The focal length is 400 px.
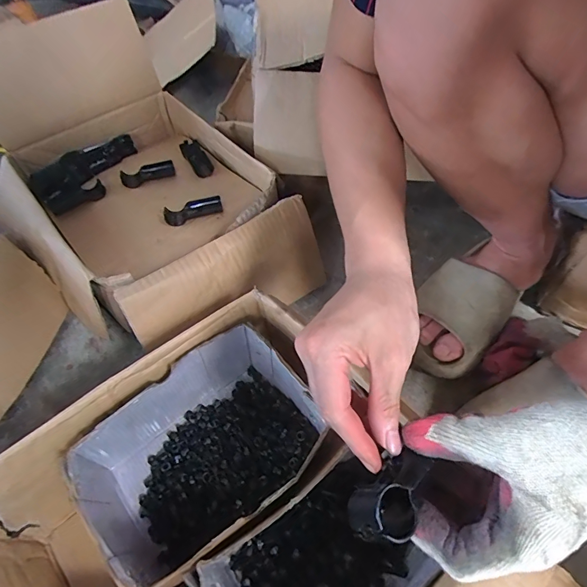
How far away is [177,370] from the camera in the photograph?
396 millimetres

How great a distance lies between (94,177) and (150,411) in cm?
42.6

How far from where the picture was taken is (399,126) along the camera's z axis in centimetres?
34.4

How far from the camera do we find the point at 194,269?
1.523ft

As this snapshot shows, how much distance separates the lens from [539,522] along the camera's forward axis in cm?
21.0

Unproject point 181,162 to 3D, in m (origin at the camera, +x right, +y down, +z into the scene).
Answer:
(-0.186, -0.218, 0.661)

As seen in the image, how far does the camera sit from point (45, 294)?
0.550 m

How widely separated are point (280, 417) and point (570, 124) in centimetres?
37.2

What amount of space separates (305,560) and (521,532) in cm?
22.8

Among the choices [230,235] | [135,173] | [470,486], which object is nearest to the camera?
[470,486]

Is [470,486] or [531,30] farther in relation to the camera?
[470,486]

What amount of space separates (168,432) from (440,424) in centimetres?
31.4

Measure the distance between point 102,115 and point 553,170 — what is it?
0.645 m

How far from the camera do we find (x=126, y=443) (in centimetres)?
43.5

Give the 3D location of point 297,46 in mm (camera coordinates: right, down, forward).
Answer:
(6, -346, 559)

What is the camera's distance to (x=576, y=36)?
0.245 m

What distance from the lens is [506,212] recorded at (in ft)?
1.350

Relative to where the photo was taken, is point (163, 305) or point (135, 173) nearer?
point (163, 305)

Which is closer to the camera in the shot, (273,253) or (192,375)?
(192,375)

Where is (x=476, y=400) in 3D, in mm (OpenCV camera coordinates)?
(208, 121, 452)

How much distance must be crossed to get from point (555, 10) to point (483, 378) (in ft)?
1.262

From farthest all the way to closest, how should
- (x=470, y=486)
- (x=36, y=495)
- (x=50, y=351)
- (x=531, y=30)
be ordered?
(x=50, y=351), (x=36, y=495), (x=470, y=486), (x=531, y=30)

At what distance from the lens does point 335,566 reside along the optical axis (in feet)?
1.232
